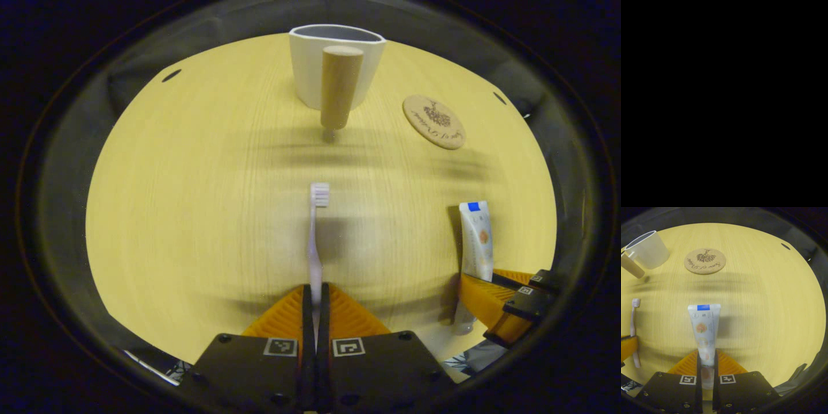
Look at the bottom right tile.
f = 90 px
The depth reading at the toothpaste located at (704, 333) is 10.4 centimetres.
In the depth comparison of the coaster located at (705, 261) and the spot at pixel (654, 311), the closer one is the spot at pixel (654, 311).
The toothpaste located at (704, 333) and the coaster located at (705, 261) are 16.0 centimetres apart.
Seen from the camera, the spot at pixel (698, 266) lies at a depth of 16.3 centimetres.
